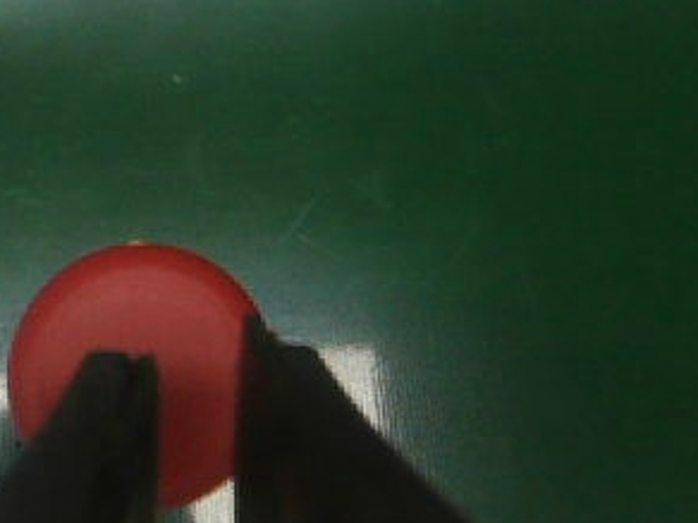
Weighing the spot at column 261, row 201 against the spot at column 182, row 438 for camera distance, the nearer is the spot at column 182, row 438.
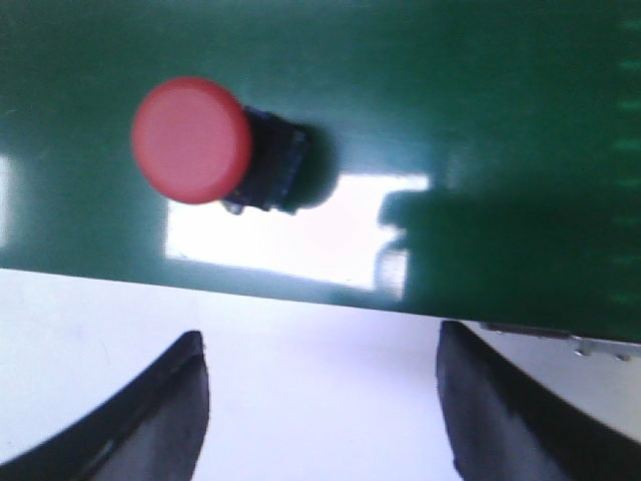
Weighing the spot at column 196, row 147 against the spot at column 488, row 256 for camera distance, the nearer is the spot at column 196, row 147.
